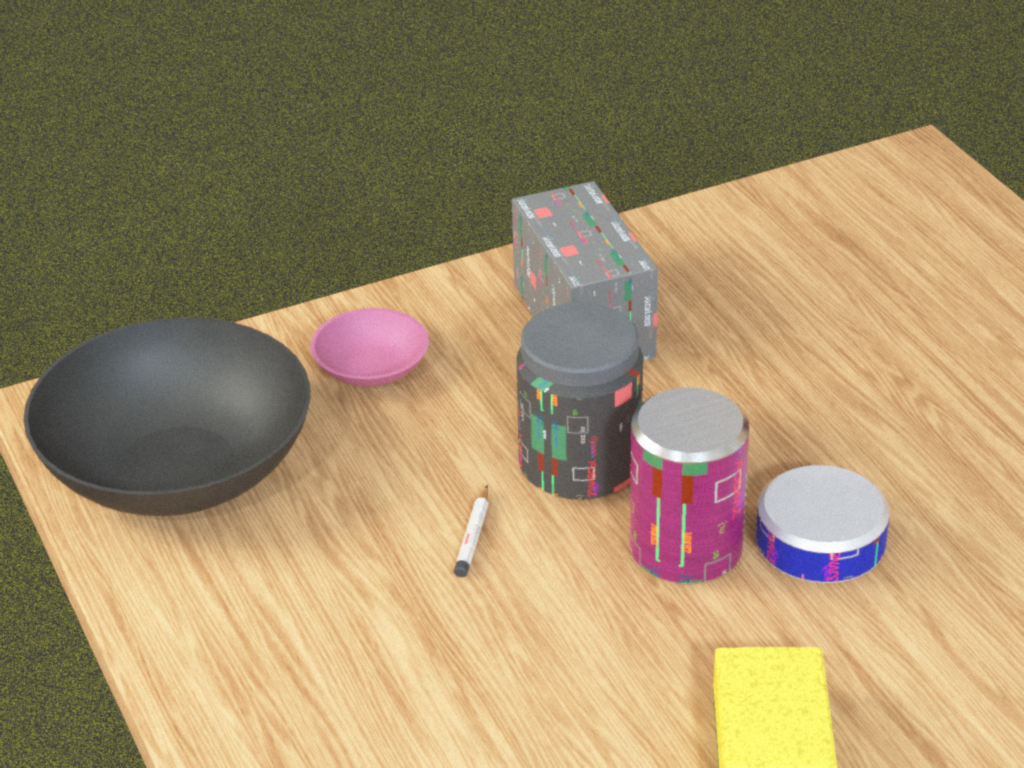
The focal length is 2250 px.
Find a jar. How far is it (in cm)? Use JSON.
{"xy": [578, 399], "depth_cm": 146.2}
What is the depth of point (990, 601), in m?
1.435
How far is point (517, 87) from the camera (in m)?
3.293
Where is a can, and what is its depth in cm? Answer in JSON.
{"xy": [822, 524], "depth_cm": 144.4}
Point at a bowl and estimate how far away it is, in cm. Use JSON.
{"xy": [369, 346], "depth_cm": 165.7}
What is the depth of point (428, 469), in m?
1.551
